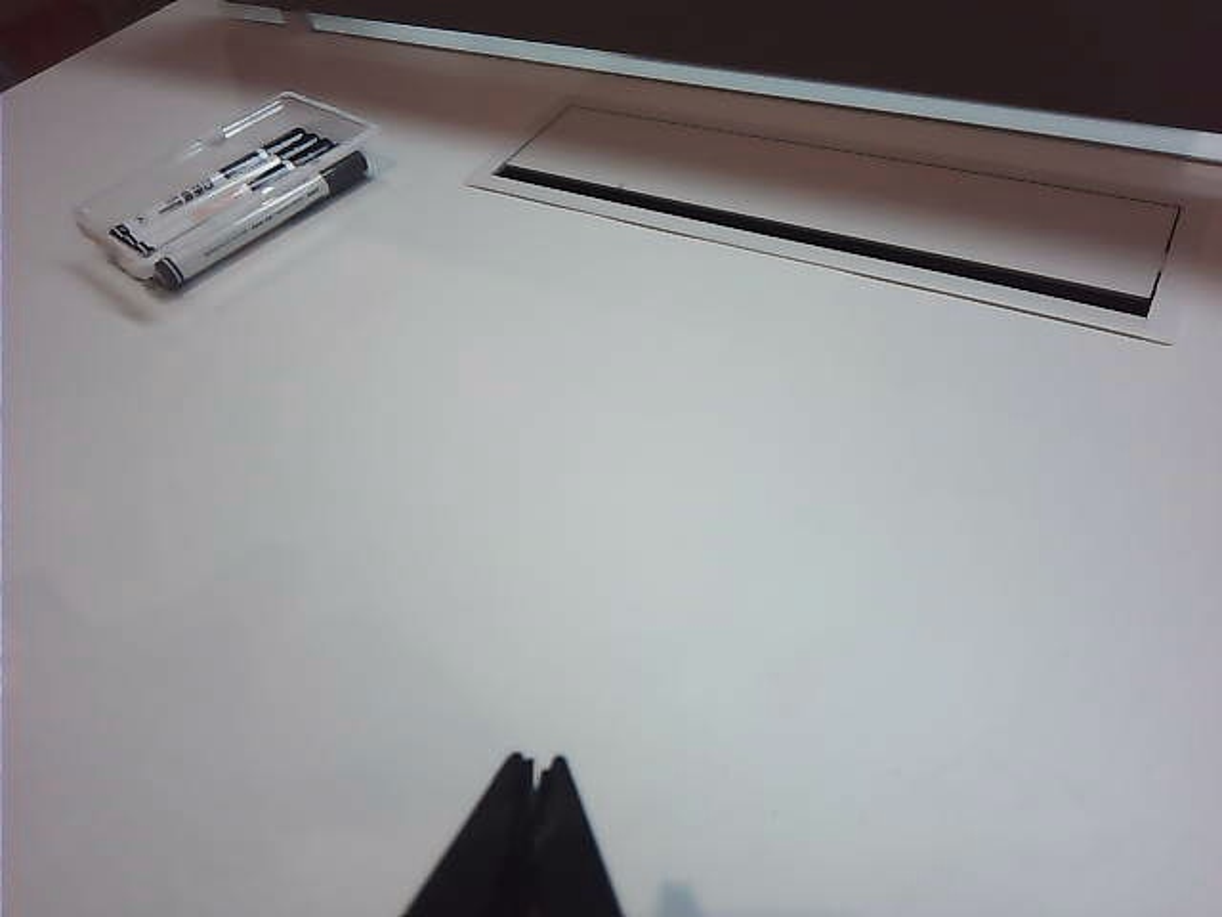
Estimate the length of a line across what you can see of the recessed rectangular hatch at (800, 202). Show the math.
Real size ≈ 37.4 cm
Edges: (513, 156), (1163, 262)
Apparent size = √((1163 − 513)² + (262 − 156)²) = 659 px
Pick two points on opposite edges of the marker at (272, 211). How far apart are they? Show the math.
Real size ≈ 14.5 cm
Edges: (159, 277), (364, 158)
Apparent size = √((364 − 159)² + (277 − 158)²) = 237 px
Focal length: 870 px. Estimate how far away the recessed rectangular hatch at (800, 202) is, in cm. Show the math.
Distance from the camera = focal length × real size ÷ apparent size = 870 × 37.4 ÷ 659 = 49.4 cm
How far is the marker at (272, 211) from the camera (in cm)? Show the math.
Distance from the camera = focal length × real size ÷ apparent size = 870 × 14.5 ÷ 237 = 53.2 cm
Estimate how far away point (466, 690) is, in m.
0.311
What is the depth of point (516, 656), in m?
0.318
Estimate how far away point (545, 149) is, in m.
0.565
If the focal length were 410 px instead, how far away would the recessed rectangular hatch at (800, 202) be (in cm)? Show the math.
Distance from the camera = focal length × real size ÷ apparent size = 410 × 37.4 ÷ 659 = 23.3 cm
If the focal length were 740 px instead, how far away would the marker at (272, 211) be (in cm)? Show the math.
Distance from the camera = focal length × real size ÷ apparent size = 740 × 14.5 ÷ 237 = 45.3 cm
